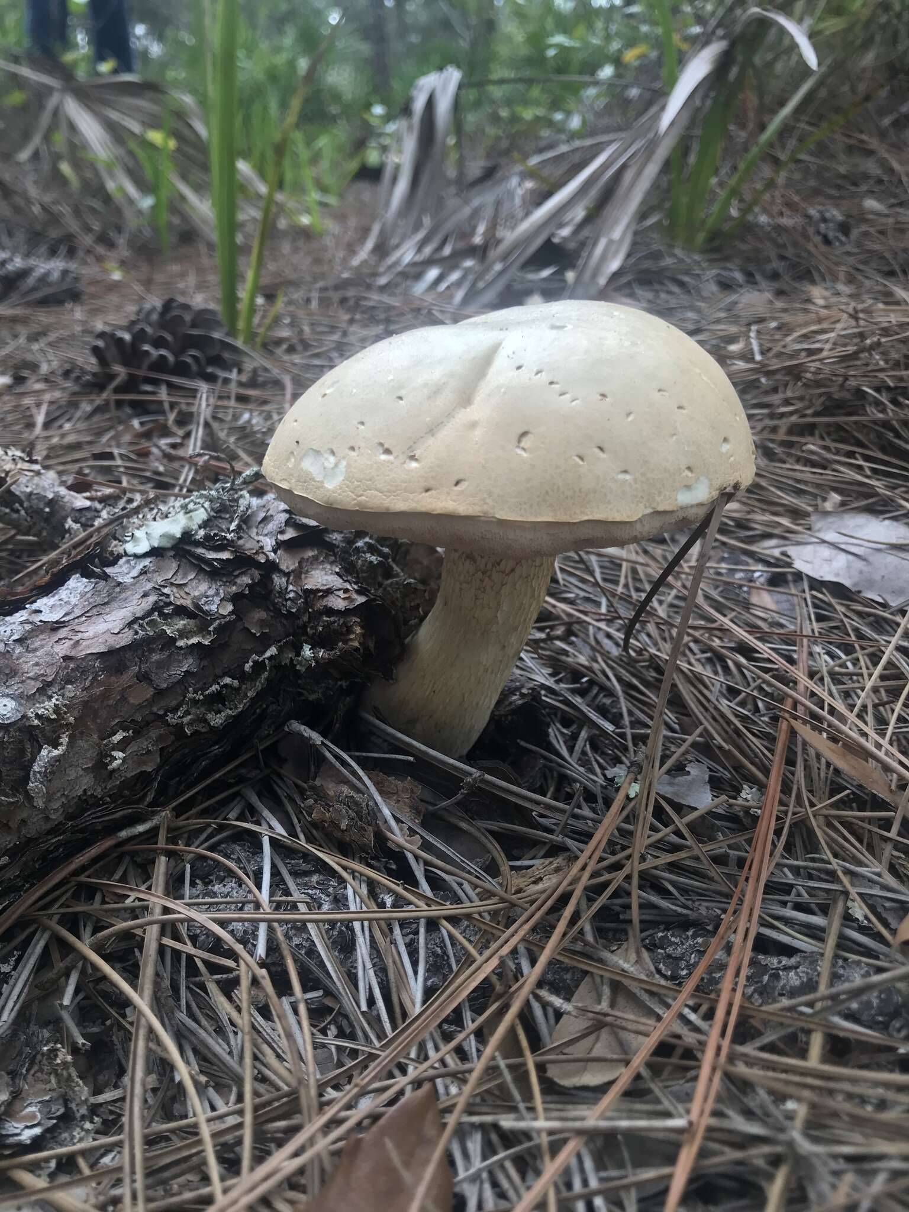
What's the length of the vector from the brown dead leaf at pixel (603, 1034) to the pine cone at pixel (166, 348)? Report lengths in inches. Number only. 14.8
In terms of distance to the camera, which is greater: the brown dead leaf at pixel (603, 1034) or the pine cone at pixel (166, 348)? pine cone
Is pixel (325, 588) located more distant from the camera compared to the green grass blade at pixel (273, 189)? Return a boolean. False
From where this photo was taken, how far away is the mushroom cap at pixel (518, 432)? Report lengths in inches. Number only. 7.1
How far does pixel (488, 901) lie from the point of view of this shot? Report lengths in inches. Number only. 8.4
